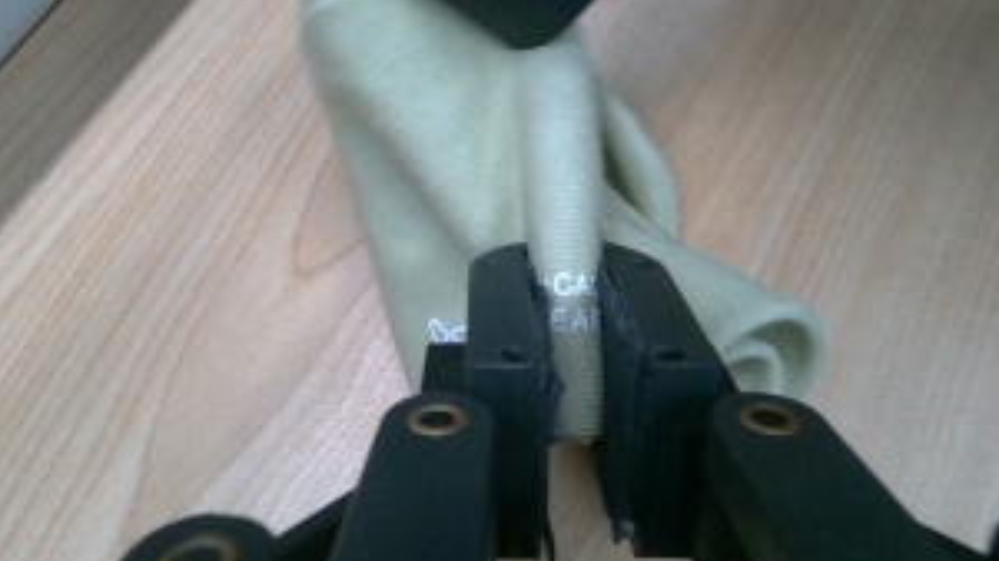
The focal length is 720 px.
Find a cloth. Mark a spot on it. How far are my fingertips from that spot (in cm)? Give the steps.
Where the fingertips would meet: at (549, 313), depth ≈ 11.4 cm
Cloth: at (499, 154), depth ≈ 9.7 cm
Forward = object depth - fingertip depth = 9.7 - 11.4 = -1.7 cm
Right of the fingertips ≈ -0.8 cm
Down from the fingertips ≈ -2.2 cm
Distance = √(forward² + right² + down²) = √((-1.7)² + (-0.8)² + (-2.2)²) = 2.9 cm
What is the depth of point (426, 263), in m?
0.108
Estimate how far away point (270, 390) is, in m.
0.134
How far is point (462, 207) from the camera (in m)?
0.097
